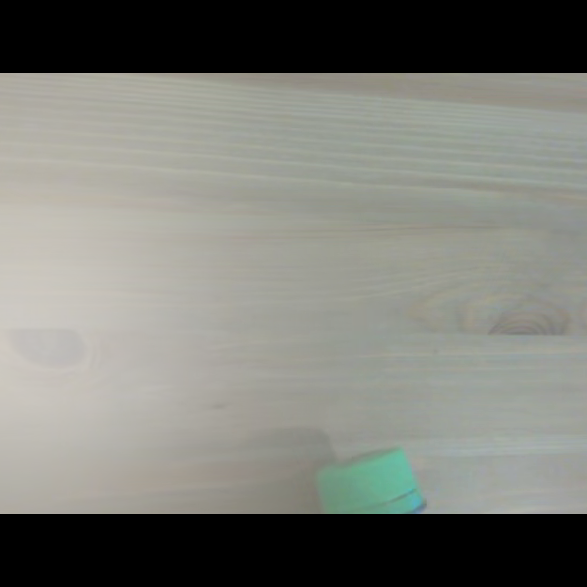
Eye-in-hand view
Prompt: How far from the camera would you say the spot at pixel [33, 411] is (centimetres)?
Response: I'd say 20 centimeters.

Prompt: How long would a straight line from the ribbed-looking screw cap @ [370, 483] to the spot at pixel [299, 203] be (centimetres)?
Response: 11 centimeters

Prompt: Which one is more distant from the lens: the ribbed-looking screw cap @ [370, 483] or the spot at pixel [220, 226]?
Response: The spot at pixel [220, 226], by depth.

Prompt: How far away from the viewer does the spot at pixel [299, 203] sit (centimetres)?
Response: Maybe 24 centimeters.

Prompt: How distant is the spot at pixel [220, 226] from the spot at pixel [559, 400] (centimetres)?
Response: Estimated: 15 centimeters.

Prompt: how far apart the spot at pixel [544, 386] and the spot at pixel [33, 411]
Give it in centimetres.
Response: They're about 19 centimeters apart.

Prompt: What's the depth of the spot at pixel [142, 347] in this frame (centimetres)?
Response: That's 21 centimeters.

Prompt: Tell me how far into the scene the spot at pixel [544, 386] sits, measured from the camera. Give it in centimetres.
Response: The spot at pixel [544, 386] sits about 23 centimeters away.

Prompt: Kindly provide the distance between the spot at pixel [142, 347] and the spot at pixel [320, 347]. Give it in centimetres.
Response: It's about 7 centimeters.

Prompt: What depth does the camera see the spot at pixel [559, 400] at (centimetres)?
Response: Close to 23 centimeters.

